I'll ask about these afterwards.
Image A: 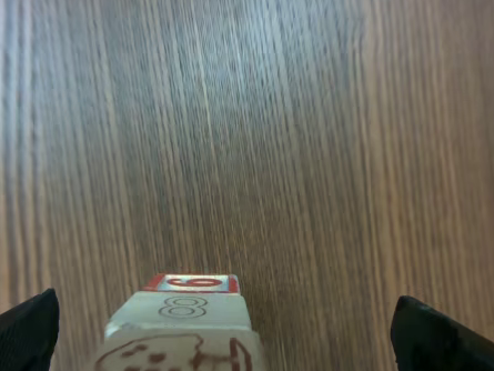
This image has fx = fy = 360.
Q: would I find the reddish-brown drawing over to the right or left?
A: left
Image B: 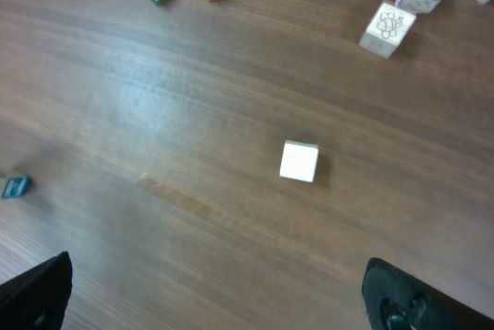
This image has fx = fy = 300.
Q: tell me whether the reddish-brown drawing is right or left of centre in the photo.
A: right
